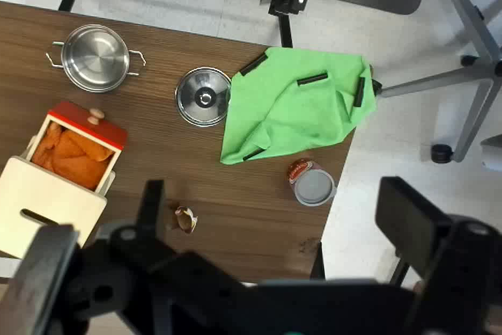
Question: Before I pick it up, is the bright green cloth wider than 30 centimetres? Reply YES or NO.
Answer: NO.

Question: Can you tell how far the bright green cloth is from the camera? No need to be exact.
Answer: Around 63 centimetres.

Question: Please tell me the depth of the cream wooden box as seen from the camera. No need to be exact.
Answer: Around 58 centimetres.

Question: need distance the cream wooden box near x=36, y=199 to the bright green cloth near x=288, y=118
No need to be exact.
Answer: Around 40 centimetres.

